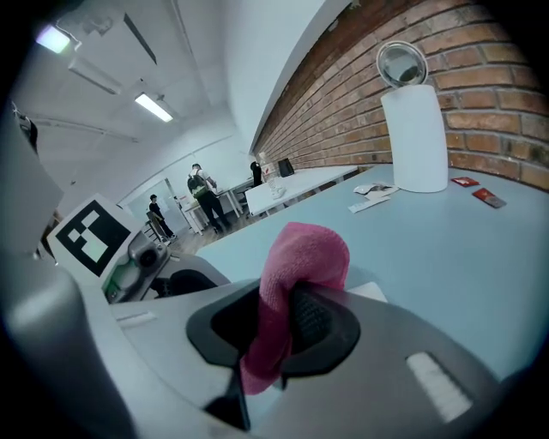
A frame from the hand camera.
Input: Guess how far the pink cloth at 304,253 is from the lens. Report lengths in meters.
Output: Roughly 0.091 m.
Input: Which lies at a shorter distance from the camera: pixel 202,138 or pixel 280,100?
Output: Pixel 280,100.
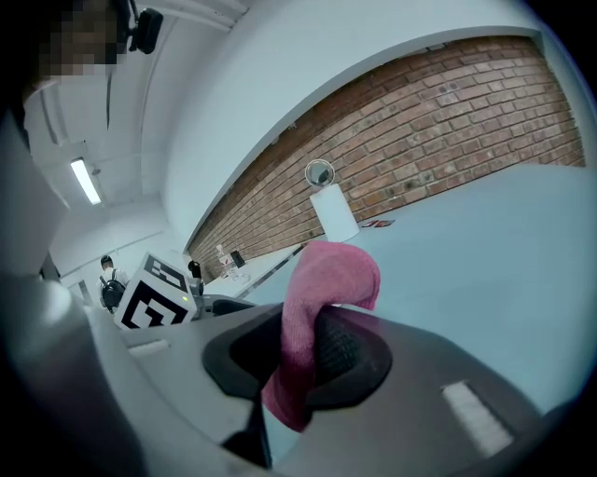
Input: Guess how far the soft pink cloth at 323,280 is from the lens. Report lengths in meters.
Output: Roughly 0.090 m.
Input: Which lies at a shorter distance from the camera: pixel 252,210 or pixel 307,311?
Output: Pixel 307,311.
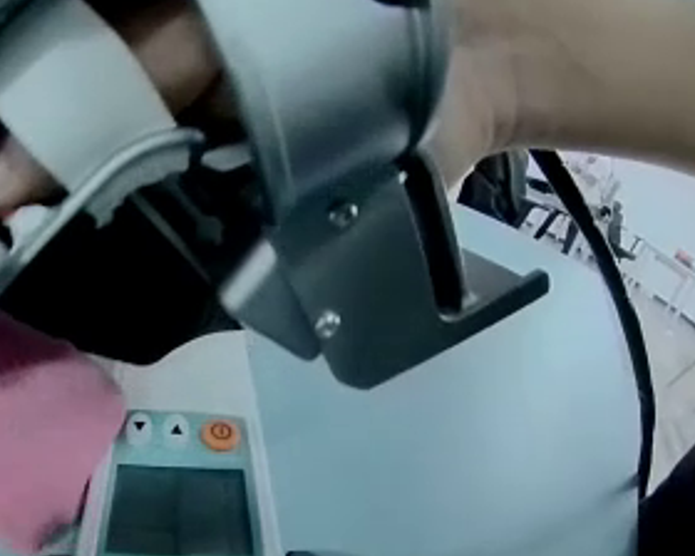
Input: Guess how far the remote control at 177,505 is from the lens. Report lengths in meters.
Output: Roughly 0.068 m.
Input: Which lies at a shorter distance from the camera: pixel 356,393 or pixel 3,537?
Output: Pixel 3,537.
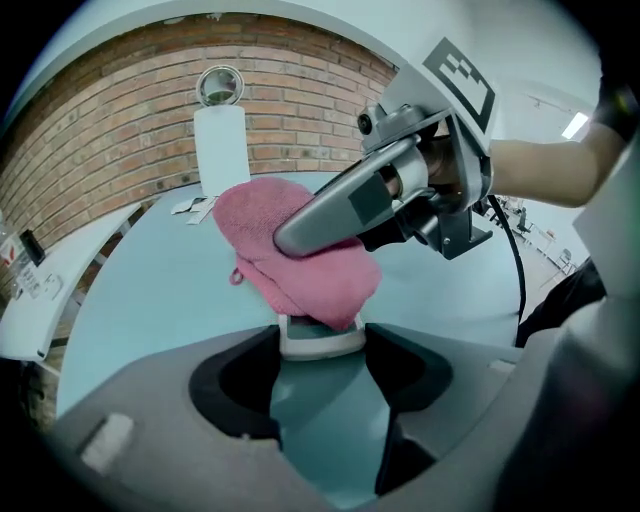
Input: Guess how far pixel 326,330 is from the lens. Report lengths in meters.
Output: Roughly 0.090 m.
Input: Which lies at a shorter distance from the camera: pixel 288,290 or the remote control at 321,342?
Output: The remote control at 321,342.
